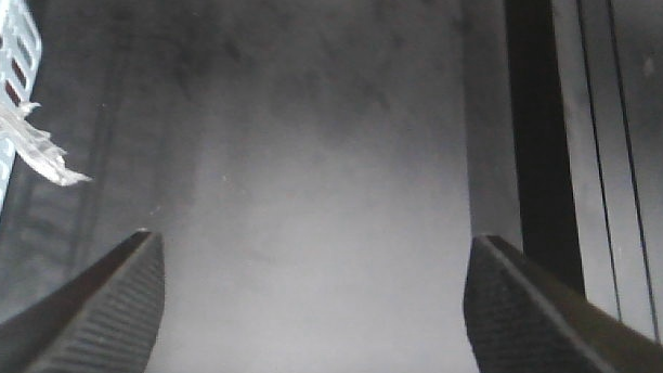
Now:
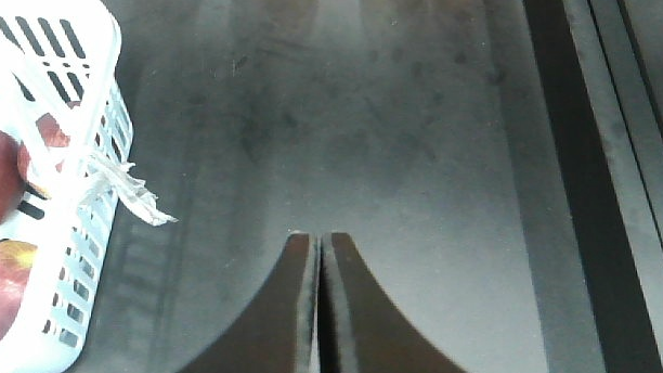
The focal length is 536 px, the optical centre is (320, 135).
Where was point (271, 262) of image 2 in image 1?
[202, 213]
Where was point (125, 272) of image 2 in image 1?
[30, 215]
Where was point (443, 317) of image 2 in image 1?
[380, 278]
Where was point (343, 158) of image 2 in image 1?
[290, 101]
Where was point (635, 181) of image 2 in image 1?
[590, 156]
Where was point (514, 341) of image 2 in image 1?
[447, 304]
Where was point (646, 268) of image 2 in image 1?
[588, 247]
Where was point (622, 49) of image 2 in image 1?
[597, 9]
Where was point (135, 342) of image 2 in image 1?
[42, 294]
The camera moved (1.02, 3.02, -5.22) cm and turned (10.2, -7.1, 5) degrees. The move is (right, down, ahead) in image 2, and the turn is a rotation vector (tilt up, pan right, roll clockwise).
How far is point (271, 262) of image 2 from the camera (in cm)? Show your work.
Match in image 1: (202, 213)
Lens distortion: small
With the camera's turn undone = (202, 213) rotated by (-10.2, 7.1, -5) degrees = (278, 319)
Shift in y = 319 − 262 = 57 px
Pixels from centre = 319 − 135 = 184 px
Depth = (focal length × move down − pixels from centre × move ahead) / shift = (536 × 3.02 − 184 × (-5.22)) / 57 = (1618.72 − (-960.48)) / 57 = 2579.2 / 57 = 45.2 cm
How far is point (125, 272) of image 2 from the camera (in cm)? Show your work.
Match in image 1: (30, 215)
Lens distortion: small
With the camera's turn undone = (30, 215) rotated by (-10.2, 7.1, -5) degrees = (112, 331)
Shift in y = 331 − 272 = 59 px
Pixels from centre = 331 − 135 = 196 px
Depth = (focal length × move down − pixels from centre × move ahead) / shift = (536 × 3.02 − 196 × (-5.22)) / 59 = (1618.72 − (-1023.12)) / 59 = 2641.84 / 59 = 44.8 cm
